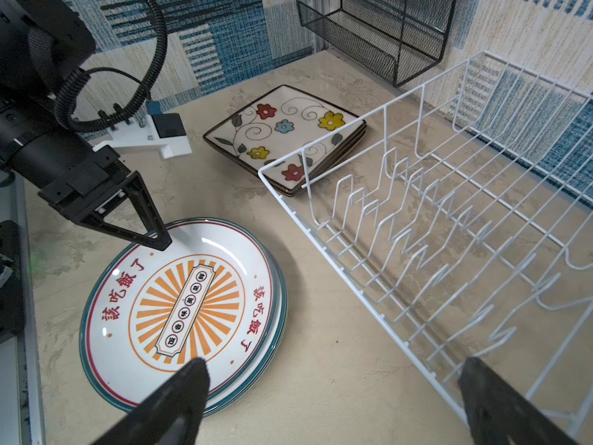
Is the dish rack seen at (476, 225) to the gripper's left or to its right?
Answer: Pretty sure it's right.
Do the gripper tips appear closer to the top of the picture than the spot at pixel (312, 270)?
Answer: No.
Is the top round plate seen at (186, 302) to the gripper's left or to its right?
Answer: Pretty sure it's left.
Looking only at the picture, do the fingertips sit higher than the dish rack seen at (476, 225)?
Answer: No.
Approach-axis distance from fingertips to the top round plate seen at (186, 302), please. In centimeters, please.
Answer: Roughly 19cm ahead of the tips.
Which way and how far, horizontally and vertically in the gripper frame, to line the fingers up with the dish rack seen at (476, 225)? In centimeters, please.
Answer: Shift 21cm right and 9cm down.
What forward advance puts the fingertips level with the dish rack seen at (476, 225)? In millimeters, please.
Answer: It's 299mm.
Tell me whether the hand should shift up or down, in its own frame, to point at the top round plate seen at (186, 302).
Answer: It's down.
